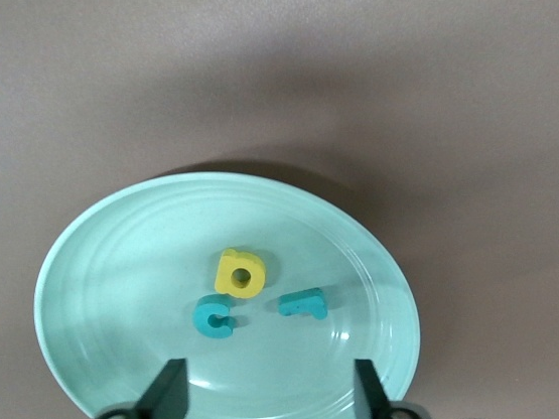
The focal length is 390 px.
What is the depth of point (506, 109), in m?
0.172
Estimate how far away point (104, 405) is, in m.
0.226
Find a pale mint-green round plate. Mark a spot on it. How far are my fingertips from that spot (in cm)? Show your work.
Where the fingertips would meet: pixel (270, 375), depth ≈ 16.4 cm
Pale mint-green round plate: pixel (125, 276), depth ≈ 20.4 cm
Forward = object depth − fingertip depth = 20.4 − 16.4 = 4.0 cm
Right of the fingertips ≈ -7.9 cm
Down from the fingertips ≈ -3.7 cm
Total distance = √(forward² + right² + down²) = √(4.0² + (-7.9)² + (-3.7)²) = 9.6 cm
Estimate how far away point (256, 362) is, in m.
0.229
